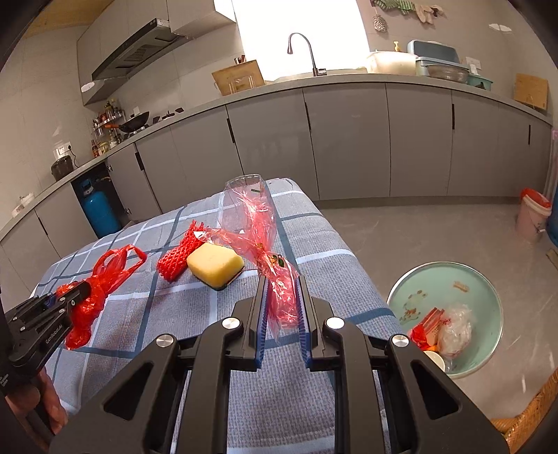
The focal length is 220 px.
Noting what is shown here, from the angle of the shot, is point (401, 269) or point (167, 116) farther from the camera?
point (167, 116)

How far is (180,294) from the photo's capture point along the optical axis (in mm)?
258

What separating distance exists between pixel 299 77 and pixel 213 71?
0.708m

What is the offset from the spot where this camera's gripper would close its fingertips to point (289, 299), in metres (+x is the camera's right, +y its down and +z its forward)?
(0.005, 0.008, 0.002)

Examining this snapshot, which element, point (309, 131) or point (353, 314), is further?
point (309, 131)

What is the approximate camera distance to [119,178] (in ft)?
4.768

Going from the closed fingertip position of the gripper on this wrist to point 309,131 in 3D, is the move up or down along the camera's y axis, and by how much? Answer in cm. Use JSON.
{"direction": "up", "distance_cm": 54.4}

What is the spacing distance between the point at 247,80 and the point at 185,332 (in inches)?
62.08

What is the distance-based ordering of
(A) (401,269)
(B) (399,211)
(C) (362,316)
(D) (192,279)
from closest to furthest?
(C) (362,316) → (D) (192,279) → (A) (401,269) → (B) (399,211)

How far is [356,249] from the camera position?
0.977 m

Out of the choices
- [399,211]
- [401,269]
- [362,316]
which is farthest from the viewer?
[399,211]

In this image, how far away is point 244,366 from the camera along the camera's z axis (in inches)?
2.50

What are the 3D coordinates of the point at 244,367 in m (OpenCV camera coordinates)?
(-0.012, 0.048, 0.064)

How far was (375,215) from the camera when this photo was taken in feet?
3.791

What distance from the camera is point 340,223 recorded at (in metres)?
1.163

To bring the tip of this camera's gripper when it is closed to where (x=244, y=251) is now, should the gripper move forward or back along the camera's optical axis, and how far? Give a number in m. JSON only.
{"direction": "forward", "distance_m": 0.027}

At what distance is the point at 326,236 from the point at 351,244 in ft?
2.500

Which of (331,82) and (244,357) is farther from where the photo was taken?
(331,82)

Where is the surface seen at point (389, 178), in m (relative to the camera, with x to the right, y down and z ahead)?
(0.619, -0.288, 1.076)

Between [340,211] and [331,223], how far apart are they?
0.406 ft

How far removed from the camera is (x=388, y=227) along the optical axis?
1049 millimetres

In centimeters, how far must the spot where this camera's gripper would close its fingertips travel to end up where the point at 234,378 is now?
10.7

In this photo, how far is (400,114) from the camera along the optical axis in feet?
2.804

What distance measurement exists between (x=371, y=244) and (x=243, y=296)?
883mm

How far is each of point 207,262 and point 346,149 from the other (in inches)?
39.86

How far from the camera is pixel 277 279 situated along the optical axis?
13.6 cm

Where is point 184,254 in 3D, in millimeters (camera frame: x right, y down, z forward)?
(-140, 37, 296)
